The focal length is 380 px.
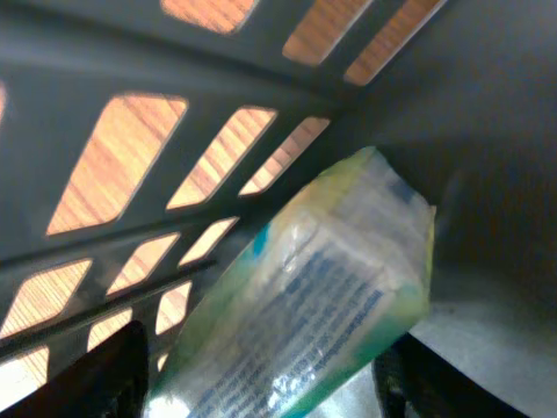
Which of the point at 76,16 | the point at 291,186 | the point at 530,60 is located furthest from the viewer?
the point at 291,186

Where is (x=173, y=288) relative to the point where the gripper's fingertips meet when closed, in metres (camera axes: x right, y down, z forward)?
(-0.026, -0.010, 0.018)

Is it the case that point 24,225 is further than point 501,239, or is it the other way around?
point 501,239

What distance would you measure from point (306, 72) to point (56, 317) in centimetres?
7.1

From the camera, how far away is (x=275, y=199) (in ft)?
0.358

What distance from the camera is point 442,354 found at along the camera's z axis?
0.108 meters

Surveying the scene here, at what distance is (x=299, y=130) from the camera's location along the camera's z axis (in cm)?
8.6

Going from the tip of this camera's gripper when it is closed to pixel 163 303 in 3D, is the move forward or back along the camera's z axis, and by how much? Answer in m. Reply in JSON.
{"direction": "forward", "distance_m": 0.019}

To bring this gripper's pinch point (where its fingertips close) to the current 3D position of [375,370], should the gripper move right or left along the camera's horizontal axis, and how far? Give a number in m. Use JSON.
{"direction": "right", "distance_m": 0.028}

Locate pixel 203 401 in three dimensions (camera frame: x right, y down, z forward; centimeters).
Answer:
(-1.5, 3.8, 7.3)

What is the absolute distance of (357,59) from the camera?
0.074m

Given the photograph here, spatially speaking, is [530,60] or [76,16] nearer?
[76,16]

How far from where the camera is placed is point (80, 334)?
8.9cm

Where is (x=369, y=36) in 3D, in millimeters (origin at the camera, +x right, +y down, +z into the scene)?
(16, -31, 68)

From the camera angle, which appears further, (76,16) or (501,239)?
(501,239)

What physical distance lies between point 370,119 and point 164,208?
5.9 cm

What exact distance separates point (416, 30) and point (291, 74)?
0.038 meters

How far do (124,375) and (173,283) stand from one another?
0.109 feet

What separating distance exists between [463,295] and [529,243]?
0.021 meters

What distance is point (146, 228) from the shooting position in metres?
0.072

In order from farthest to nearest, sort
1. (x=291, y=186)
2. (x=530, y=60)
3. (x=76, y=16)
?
(x=291, y=186) → (x=530, y=60) → (x=76, y=16)

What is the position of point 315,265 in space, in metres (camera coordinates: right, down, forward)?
(0.006, 0.009, 0.061)

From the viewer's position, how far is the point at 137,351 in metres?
0.087

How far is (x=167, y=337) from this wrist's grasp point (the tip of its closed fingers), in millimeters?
41

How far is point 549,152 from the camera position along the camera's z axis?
8.7 cm

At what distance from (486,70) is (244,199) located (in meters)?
0.064

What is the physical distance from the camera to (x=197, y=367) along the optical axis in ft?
0.239
